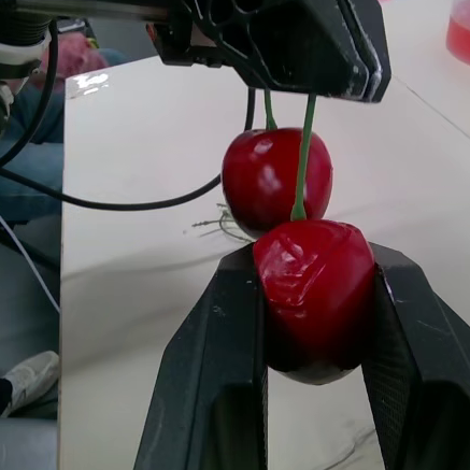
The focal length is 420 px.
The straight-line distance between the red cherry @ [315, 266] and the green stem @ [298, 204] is 2.2 centimeters.
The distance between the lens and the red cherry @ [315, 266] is 7.0 centimeters.
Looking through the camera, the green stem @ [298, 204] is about 9.0 centimeters away.
